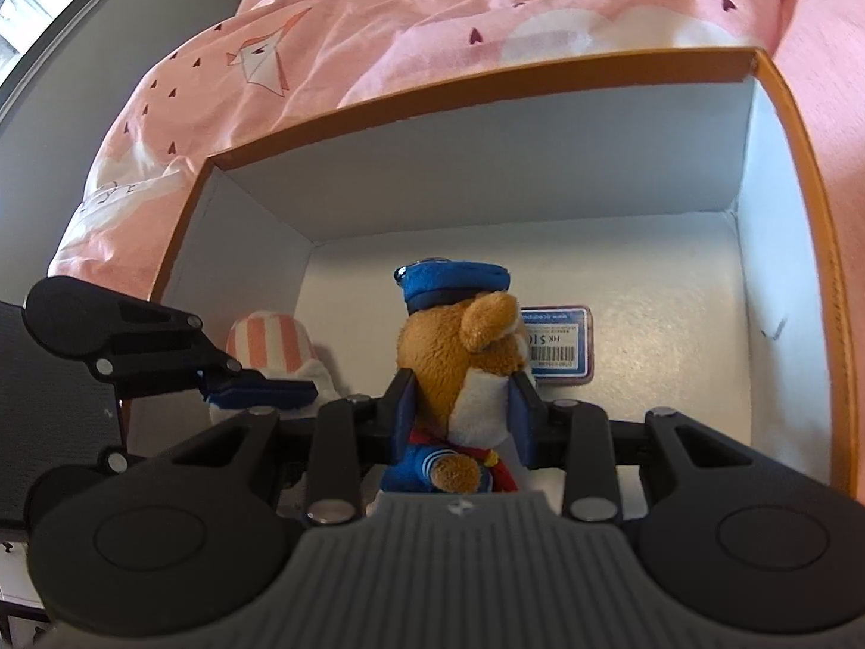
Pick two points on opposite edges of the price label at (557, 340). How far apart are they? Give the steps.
Actual size: about 4.0 cm
Edges: (557, 306), (559, 386)
Size in the image = sqrt((559 - 557)^2 + (386 - 306)^2) = 80 px
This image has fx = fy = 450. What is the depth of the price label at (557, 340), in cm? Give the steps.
Distance = focal length * actual size / size in the image = 450 * 4.0 / 80 = 22.5 cm
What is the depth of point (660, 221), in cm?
22.6
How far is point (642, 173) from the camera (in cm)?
19.7
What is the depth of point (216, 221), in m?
0.239
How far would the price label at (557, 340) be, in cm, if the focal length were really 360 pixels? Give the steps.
Distance = focal length * actual size / size in the image = 360 * 4.0 / 80 = 18.0 cm
